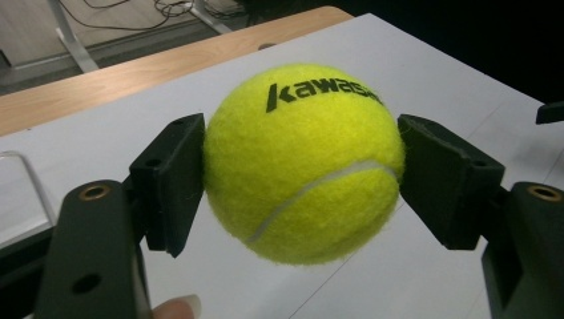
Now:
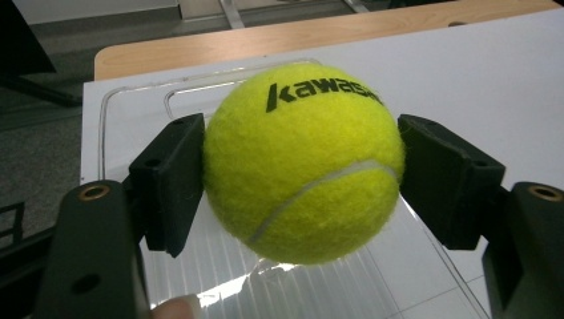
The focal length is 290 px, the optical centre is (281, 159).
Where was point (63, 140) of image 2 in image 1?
out of view
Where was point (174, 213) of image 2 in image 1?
on the gripper
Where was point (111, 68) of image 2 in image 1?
out of view
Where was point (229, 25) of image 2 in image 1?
[77, 66]
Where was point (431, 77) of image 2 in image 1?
hidden
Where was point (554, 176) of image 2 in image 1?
hidden
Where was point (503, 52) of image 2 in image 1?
hidden
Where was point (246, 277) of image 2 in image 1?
out of view
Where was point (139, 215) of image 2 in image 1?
on the gripper
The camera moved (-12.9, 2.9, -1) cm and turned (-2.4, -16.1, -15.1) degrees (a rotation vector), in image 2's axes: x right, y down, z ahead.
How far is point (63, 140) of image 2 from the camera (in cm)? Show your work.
Match in image 1: out of view, so can't triangulate
Depth by eye ≈ 109.0 cm
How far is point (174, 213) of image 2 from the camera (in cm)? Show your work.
Match in image 1: it moves with the camera, so can't triangulate
Depth by eye ≈ 7.6 cm
